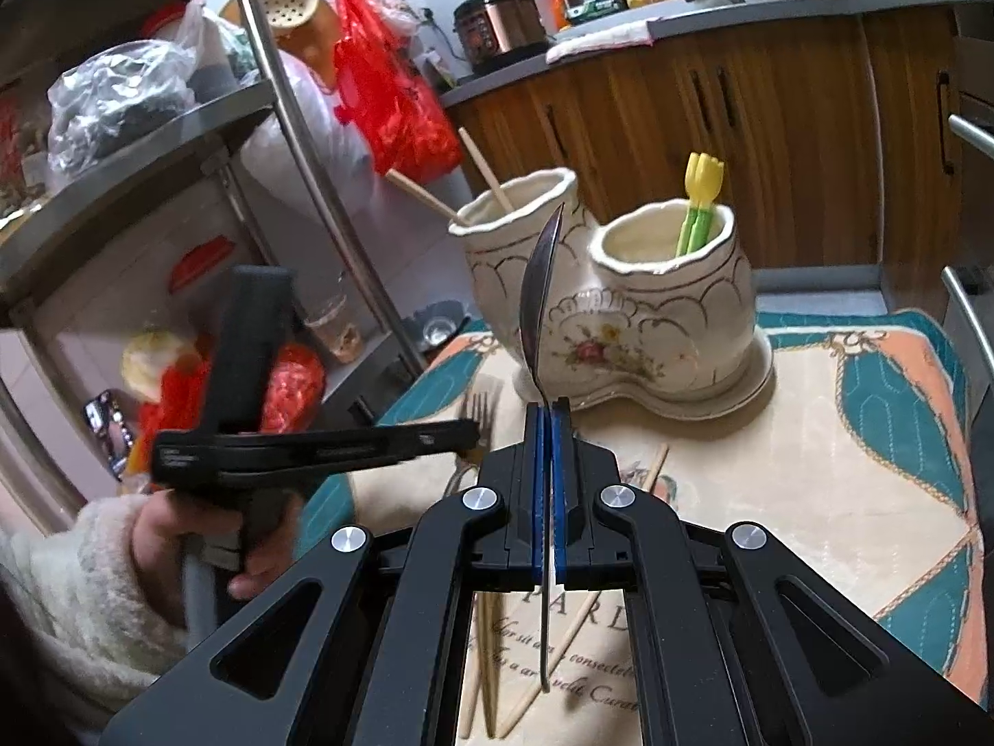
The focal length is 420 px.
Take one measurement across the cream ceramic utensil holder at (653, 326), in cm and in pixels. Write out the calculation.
True span ≈ 16.8 cm
Opposite edges: (469, 265), (755, 331)
Apparent span = √((755 - 469)² + (331 - 265)²) = 294 px
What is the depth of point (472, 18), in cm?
102.7
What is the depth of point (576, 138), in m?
1.071
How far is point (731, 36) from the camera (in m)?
0.744
